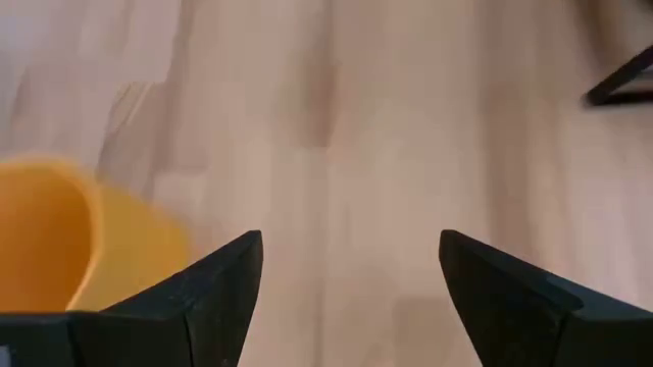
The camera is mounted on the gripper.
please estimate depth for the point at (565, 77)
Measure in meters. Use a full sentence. From the viewpoint of this photo, the point at (565, 77) is 0.242 meters away.
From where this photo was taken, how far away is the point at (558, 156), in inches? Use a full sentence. The z-distance from the camera to the point at (558, 156) is 9.0 inches.
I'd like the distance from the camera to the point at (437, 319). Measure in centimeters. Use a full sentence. The range from the camera to the point at (437, 319) is 20.9 centimeters.
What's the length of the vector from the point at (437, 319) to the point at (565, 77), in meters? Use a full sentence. The segment joining the point at (437, 319) and the point at (565, 77) has a length of 0.199 meters.
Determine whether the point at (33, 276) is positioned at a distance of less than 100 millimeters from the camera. no
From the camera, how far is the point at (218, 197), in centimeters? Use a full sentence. From the lens, the point at (218, 197) is about 24.4 centimeters away.
